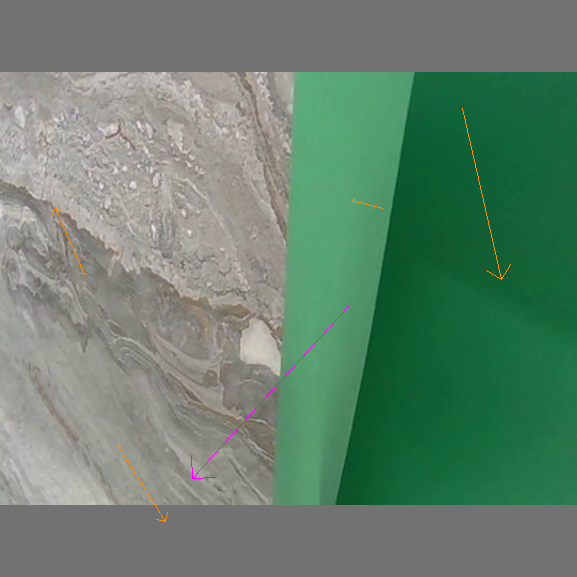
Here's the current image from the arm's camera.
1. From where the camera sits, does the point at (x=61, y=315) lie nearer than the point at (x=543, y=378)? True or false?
False.
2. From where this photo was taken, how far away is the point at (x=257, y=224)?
0.172 m.
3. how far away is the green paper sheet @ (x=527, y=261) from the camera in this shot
0.114 m.
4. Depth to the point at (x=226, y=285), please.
0.189 m.
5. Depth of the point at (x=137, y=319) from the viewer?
0.235 m.
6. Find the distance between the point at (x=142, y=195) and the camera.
0.212 m.
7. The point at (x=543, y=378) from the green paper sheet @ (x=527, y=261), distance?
0.024 m.
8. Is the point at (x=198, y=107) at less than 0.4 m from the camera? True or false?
True.
